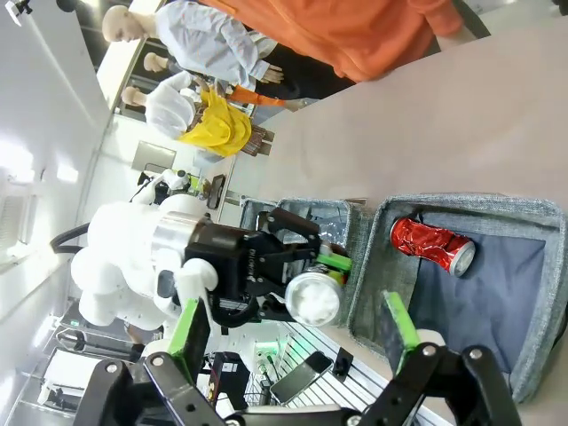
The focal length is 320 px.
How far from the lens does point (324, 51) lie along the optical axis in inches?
25.68

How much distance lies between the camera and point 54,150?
9.488 ft

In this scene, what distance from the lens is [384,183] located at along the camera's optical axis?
0.595m

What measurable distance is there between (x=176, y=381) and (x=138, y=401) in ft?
0.077

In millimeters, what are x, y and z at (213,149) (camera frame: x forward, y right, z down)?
(2643, -609, -594)

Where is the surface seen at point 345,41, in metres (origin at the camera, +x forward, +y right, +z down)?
(0.598, 0.128, -0.376)

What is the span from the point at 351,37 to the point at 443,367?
660 mm

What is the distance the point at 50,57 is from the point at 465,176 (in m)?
3.191

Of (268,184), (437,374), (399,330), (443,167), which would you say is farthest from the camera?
(268,184)

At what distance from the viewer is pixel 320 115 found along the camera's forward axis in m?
0.903

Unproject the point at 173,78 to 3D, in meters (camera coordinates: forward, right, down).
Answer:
(2.261, -0.879, -1.109)

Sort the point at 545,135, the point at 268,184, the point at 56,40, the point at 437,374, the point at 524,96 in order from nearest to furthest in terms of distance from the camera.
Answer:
the point at 437,374 → the point at 545,135 → the point at 524,96 → the point at 268,184 → the point at 56,40

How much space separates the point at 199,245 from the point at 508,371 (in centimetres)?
38.9

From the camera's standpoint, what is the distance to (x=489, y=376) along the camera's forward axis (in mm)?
83

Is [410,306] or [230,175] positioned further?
[230,175]

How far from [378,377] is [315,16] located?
78.8 cm

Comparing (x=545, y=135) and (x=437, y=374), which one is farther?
(x=545, y=135)

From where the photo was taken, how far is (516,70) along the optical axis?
0.354m

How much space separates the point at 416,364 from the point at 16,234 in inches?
134.06

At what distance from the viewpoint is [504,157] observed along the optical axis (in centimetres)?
36.7

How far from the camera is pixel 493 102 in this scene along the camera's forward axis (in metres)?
0.392

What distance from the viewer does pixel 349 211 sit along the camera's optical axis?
1.677 feet

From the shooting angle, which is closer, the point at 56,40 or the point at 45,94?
the point at 56,40
